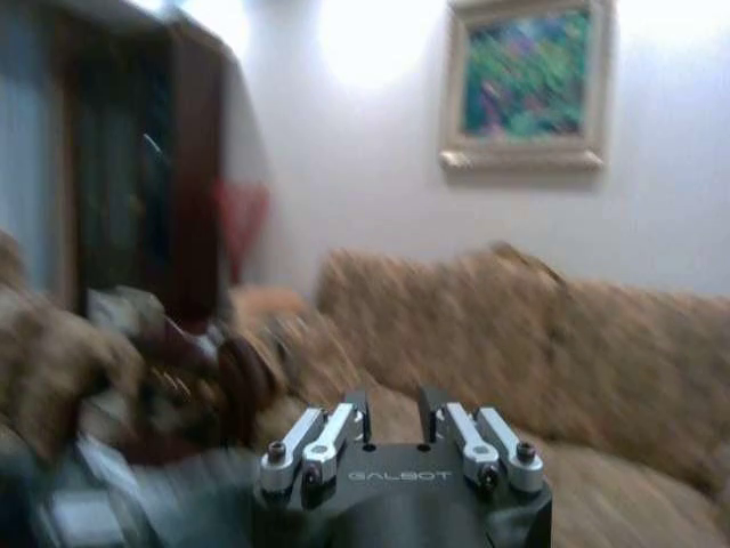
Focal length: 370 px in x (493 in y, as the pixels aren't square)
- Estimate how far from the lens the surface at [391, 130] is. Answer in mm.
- 2302 mm.
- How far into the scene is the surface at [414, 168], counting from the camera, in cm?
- 224.4 cm.
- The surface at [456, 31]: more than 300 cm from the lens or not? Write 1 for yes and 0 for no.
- 0
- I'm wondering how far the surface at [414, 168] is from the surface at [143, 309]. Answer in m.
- 1.924 m.
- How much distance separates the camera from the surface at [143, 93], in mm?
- 2770 mm.
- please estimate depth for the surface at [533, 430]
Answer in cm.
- 160.3 cm.
